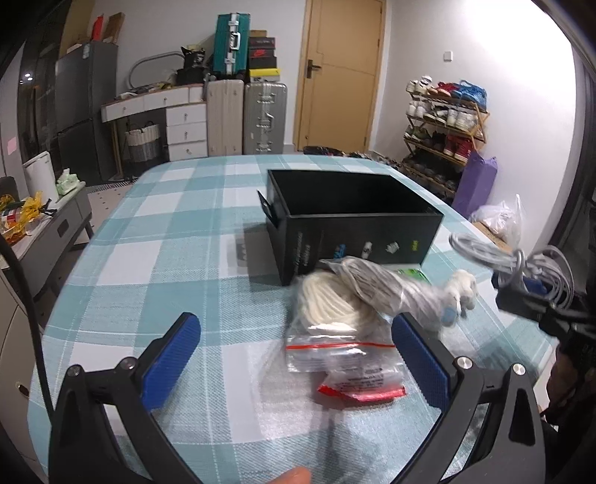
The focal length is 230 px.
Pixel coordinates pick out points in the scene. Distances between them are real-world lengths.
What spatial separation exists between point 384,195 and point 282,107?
1.73m

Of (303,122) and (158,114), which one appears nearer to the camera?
(158,114)

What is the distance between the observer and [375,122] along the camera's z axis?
2334mm

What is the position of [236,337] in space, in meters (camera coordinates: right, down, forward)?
(-0.047, 0.070, 0.165)

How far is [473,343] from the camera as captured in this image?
163mm

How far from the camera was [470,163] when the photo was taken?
3.470 ft

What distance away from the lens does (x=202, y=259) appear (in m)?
0.23

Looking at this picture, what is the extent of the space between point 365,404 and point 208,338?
12.7cm

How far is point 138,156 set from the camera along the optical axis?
1.51 metres

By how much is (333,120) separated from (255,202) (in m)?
2.40

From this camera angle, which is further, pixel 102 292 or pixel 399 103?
pixel 399 103

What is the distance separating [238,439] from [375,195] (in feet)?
1.06

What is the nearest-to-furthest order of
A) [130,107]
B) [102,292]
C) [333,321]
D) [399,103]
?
[333,321], [102,292], [130,107], [399,103]

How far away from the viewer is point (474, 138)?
104.3 cm

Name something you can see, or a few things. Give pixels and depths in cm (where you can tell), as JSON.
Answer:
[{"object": "open black box", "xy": [354, 220], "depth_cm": 18.6}, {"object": "clear zip bag", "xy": [343, 354]}, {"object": "shoe rack", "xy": [443, 130]}, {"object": "teal checked cloth", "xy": [168, 242], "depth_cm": 25.0}]

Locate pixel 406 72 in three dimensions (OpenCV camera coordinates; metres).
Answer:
(1.136, -1.811, 1.632)

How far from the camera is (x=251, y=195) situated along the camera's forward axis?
1.223 ft

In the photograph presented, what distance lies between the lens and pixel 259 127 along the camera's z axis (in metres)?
1.69
